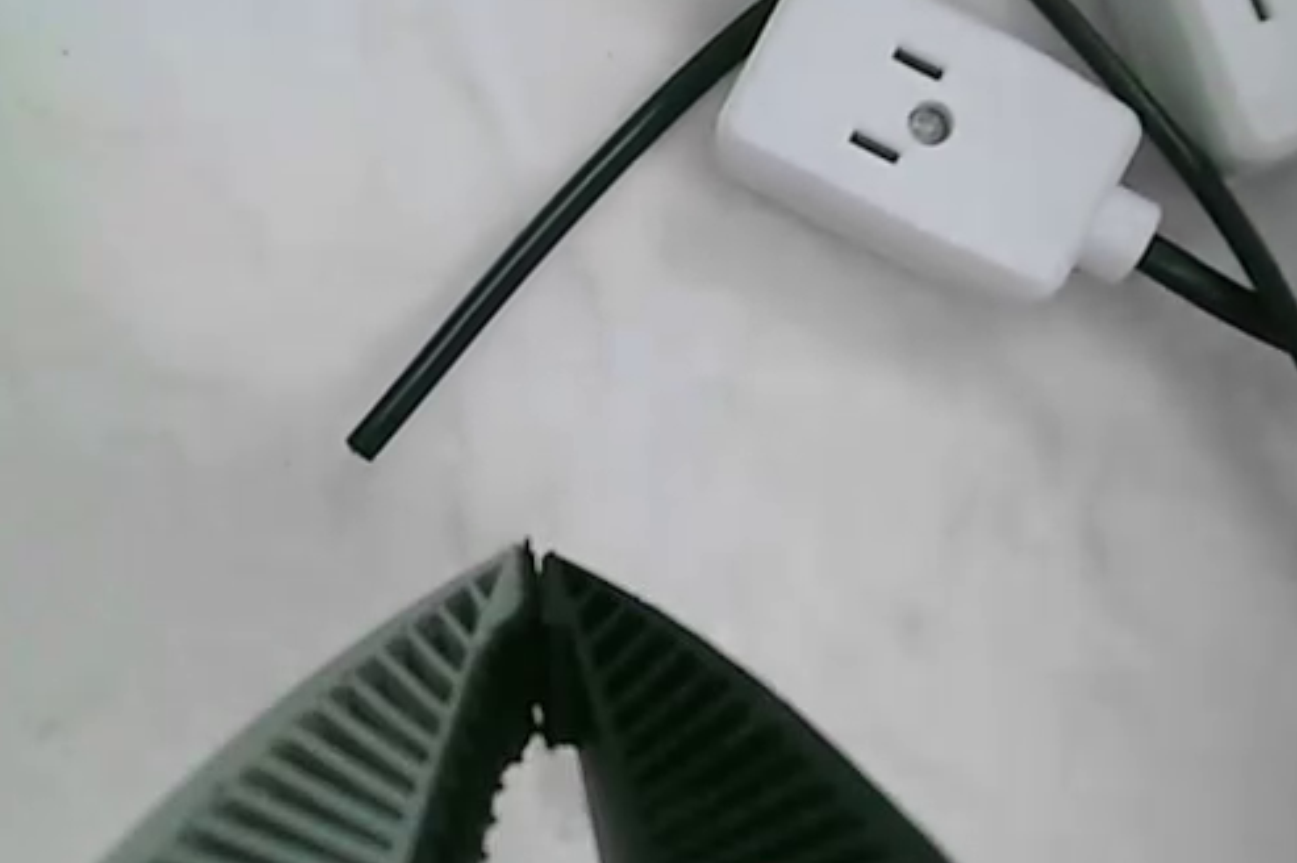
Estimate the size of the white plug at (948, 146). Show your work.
True span ≈ 5.3 cm
Edges: (755, 50), (1148, 246)
Span in the image = √((1148 - 755)² + (246 - 50)²) = 439 px
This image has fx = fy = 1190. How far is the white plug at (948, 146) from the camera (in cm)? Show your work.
Distance = focal length × true span / span in the image = 1190 × 5.3 / 439 = 14.4 cm
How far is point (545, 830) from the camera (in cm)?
16.3
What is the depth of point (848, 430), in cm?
15.6
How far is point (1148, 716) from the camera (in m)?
0.155
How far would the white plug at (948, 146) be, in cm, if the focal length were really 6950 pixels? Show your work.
Distance = focal length × true span / span in the image = 6950 × 5.3 / 439 = 83.9 cm
